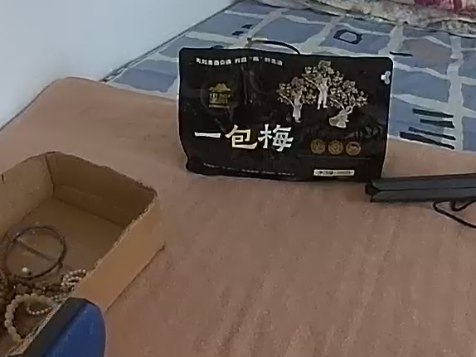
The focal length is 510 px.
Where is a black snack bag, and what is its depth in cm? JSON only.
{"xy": [272, 114], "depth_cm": 56.6}
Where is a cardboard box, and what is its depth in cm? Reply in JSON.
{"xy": [106, 215], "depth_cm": 49.9}
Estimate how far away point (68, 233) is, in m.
0.473
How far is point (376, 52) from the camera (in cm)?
100.4
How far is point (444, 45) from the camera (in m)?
1.109
